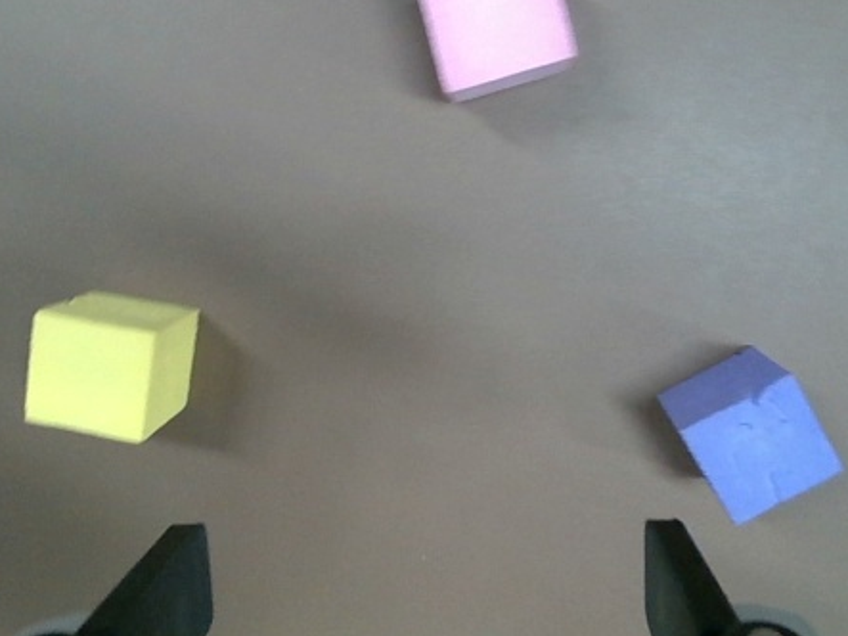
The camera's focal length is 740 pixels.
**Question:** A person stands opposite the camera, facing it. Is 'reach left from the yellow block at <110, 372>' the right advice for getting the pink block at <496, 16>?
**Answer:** Yes.

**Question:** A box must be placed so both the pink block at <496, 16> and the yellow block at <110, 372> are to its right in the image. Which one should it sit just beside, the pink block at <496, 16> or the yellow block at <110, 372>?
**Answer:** The yellow block.

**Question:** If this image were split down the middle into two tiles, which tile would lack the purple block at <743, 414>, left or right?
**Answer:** Left.

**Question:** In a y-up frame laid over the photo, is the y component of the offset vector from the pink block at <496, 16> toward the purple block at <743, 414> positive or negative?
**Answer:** Negative.

